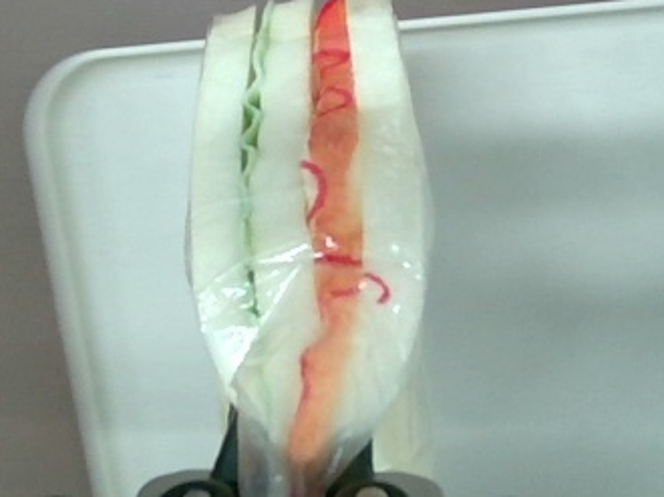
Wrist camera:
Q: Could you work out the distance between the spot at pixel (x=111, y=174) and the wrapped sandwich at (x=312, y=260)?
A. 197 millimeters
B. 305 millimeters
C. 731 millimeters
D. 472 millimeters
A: A.
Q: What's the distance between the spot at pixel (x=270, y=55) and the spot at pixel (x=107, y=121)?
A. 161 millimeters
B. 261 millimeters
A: A.
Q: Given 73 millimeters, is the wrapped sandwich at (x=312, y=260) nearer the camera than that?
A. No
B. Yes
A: A.
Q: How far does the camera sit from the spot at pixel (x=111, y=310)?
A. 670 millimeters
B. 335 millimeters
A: B.
